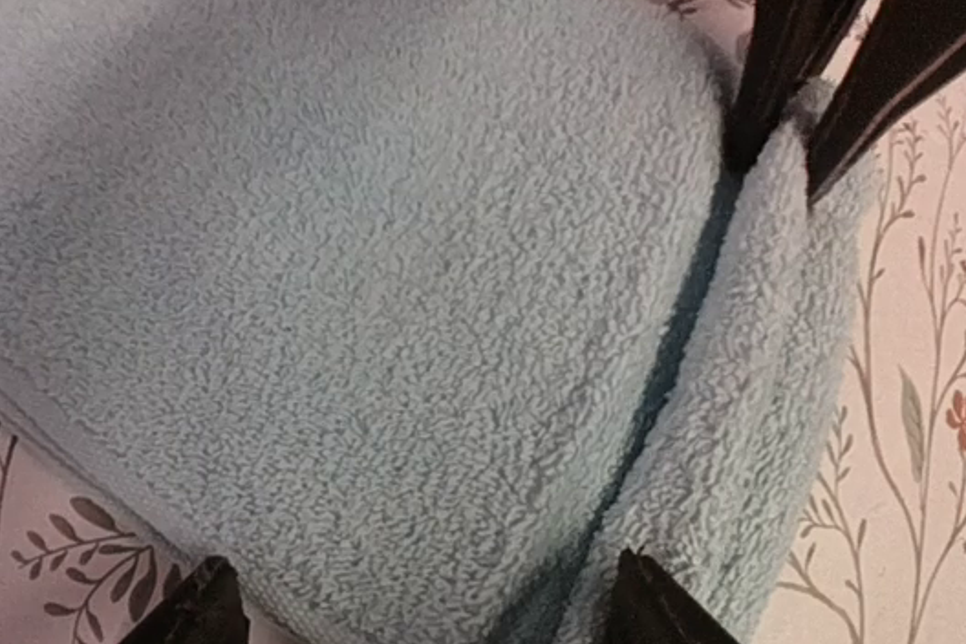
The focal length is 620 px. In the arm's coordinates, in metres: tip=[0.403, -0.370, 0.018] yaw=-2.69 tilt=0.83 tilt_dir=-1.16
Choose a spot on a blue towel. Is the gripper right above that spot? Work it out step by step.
Blue towel: at (304, 202)
Where the gripper would land: (427, 587)
Gap right in the image: about -0.025 m
Gap up in the image: about 0.077 m
Image right, in the arm's axes = (cos(yaw), sin(yaw)) = (cos(-2.69), sin(-2.69)) = (-0.900, -0.436)
Image up, in the arm's axes = (-sin(yaw), cos(yaw)) = (0.436, -0.900)
Move = gap right * image right + gap up * image up = -0.025 * (-0.900, -0.436) + 0.077 * (0.436, -0.900) = (0.056, -0.058) m
New position = tip + move = (0.403, -0.370) + (0.056, -0.058) = (0.459, -0.428) m
Length of the move = sqrt(0.056^2 + (-0.058)^2) = 0.081 m
Lined up (within 0.02 m)? 0.081 >= 0.02, so no
